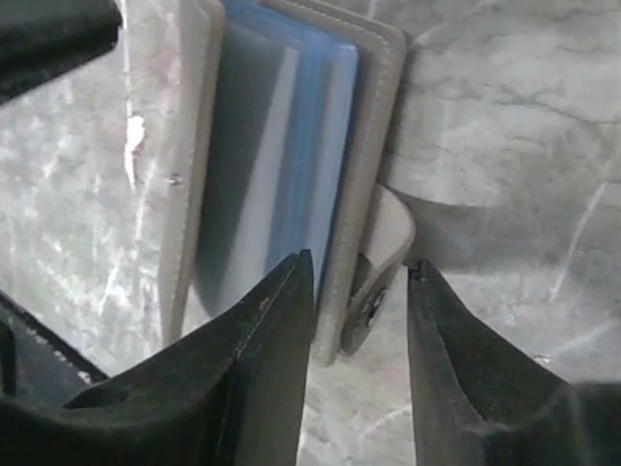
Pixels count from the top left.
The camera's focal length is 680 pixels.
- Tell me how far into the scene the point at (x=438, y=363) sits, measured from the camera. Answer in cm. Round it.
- 9 cm
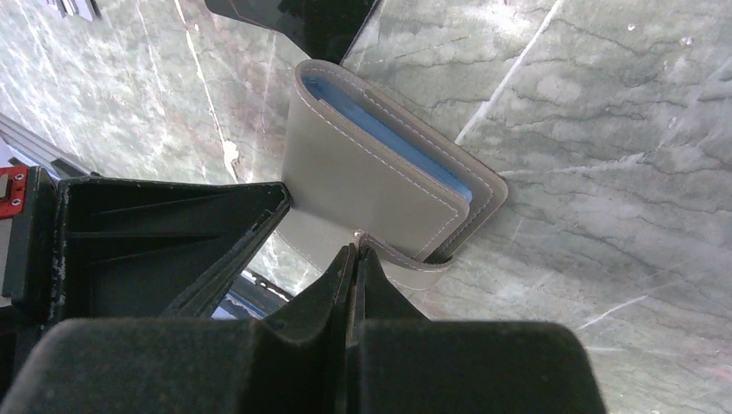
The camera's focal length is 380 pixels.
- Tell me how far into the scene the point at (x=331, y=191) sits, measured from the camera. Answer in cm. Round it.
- 15 cm
